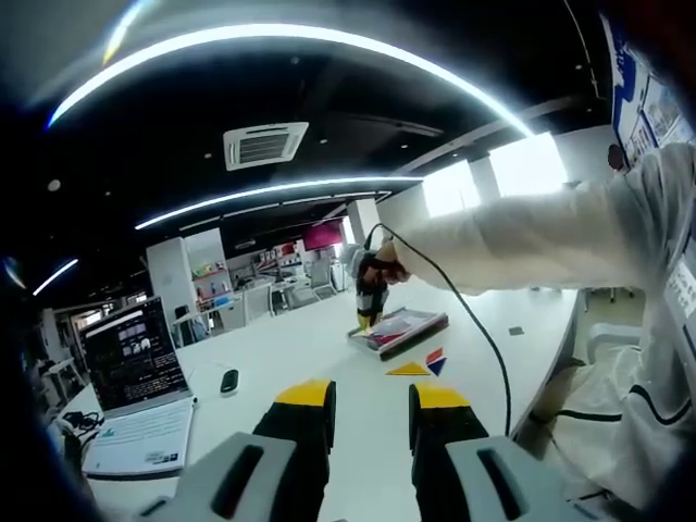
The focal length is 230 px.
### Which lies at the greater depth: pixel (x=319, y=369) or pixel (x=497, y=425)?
pixel (x=319, y=369)

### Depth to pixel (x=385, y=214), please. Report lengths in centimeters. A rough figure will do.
527 cm

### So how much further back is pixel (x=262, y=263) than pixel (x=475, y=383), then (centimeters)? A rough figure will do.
434 cm

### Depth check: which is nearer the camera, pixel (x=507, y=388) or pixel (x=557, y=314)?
pixel (x=507, y=388)

